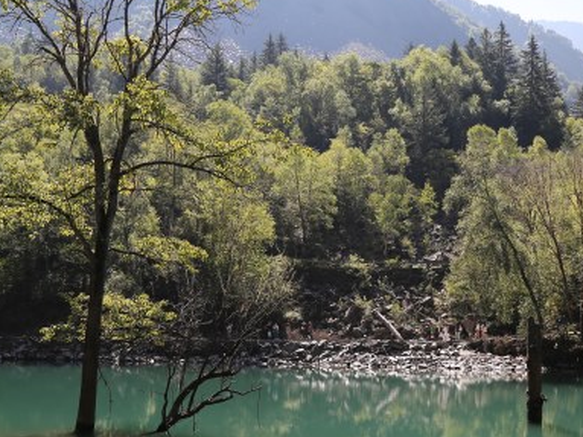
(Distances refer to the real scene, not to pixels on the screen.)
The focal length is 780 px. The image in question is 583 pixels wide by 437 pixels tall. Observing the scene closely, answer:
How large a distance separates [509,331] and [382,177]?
30514mm

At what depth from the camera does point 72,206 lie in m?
15.8

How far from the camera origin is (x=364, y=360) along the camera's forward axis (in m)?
38.4

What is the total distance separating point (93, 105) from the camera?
1429 cm

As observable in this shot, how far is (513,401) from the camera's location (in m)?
25.3

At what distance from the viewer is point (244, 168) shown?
1549 centimetres

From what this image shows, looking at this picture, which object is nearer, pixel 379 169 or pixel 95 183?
pixel 95 183

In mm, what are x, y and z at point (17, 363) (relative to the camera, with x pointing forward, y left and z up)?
(37319, 12811, -6859)

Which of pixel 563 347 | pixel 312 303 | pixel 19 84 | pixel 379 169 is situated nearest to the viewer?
pixel 19 84

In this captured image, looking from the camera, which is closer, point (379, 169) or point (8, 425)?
point (8, 425)

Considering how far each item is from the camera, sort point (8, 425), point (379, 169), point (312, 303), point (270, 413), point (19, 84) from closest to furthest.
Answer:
point (19, 84) < point (8, 425) < point (270, 413) < point (312, 303) < point (379, 169)

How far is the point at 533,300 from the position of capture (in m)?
32.9

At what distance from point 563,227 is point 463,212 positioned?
295 inches

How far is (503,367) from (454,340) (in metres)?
5.45

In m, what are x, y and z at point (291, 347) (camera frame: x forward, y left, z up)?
(40.51, -0.03, -6.82)

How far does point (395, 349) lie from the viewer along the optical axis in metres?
39.5

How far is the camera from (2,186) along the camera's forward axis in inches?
589

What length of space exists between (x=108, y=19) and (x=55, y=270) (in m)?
32.9

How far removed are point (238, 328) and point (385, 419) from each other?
61.1 feet

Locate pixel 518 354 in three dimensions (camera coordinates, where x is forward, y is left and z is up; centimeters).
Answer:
(3554, -1074, -639)

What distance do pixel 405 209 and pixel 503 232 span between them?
27.2 metres

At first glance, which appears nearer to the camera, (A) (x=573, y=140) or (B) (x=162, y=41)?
(B) (x=162, y=41)

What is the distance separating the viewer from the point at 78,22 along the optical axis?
50.2ft
